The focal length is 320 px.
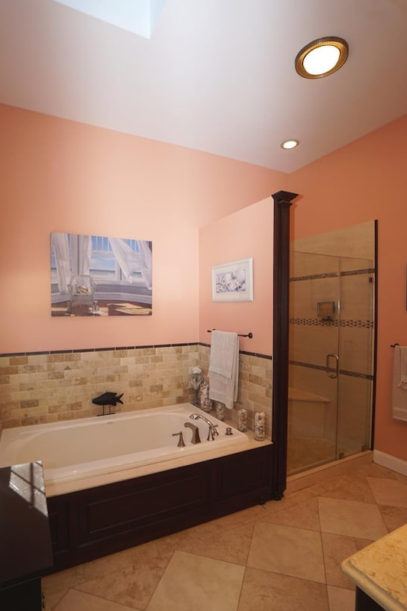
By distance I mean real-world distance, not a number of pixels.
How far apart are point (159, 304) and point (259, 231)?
119 centimetres

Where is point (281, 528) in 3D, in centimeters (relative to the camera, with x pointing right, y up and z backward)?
(52, -150, -216)

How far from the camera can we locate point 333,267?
10.6 ft

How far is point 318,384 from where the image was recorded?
3332 mm

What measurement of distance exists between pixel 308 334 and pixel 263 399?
3.52 feet

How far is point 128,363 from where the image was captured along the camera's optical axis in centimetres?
297

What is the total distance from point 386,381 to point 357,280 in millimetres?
957

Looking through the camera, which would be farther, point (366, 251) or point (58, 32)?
point (366, 251)

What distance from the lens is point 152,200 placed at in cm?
309

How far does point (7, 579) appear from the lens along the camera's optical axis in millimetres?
886

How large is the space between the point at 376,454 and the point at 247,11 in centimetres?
349

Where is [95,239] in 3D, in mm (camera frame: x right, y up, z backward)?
(-951, 575, -2809)

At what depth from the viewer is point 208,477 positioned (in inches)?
87.6

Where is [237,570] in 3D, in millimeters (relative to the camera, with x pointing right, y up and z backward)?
(189, -1501, -1806)

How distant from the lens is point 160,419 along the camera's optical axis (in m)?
2.92

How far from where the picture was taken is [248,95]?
8.17ft

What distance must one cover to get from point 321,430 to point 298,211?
7.87ft

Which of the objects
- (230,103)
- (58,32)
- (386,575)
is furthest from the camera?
(230,103)

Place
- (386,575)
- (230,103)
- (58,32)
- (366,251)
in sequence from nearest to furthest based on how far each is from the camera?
(386,575), (58,32), (230,103), (366,251)

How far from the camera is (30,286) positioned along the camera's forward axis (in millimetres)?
2608

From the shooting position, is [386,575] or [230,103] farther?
[230,103]

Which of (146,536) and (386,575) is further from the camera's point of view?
(146,536)

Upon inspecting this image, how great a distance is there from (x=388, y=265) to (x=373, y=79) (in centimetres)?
144
